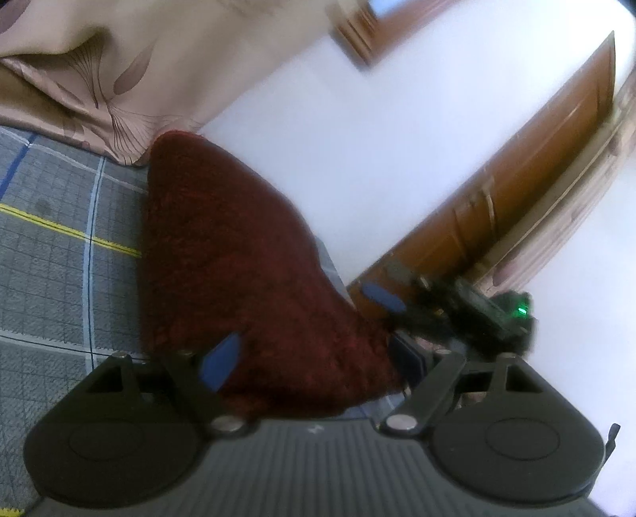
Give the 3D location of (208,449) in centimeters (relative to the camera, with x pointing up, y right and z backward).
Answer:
(-3.9, -2.2, -5.1)

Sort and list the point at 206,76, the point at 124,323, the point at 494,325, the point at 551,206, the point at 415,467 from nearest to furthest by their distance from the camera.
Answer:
the point at 415,467, the point at 124,323, the point at 494,325, the point at 206,76, the point at 551,206

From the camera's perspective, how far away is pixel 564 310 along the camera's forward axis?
3.488 feet

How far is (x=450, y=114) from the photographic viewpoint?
557 mm

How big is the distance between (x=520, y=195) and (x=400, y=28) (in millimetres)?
876

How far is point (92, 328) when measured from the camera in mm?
155

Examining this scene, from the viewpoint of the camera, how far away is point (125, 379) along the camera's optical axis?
0.232 ft

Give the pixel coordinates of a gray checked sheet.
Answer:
(52, 247)

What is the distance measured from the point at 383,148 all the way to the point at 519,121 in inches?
19.91

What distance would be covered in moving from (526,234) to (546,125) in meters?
0.441

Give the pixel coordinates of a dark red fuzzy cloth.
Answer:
[239,257]

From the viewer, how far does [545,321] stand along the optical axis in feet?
3.673

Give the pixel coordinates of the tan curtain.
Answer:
(78, 60)

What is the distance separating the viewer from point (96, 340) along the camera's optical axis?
0.501 feet

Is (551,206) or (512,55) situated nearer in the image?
(512,55)

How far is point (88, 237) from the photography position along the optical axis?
0.196 meters

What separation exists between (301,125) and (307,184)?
0.129 m

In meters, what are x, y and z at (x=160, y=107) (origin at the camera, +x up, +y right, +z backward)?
(0.204, -0.198, -0.311)

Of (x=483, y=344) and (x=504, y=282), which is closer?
(x=483, y=344)

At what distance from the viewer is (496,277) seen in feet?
3.333
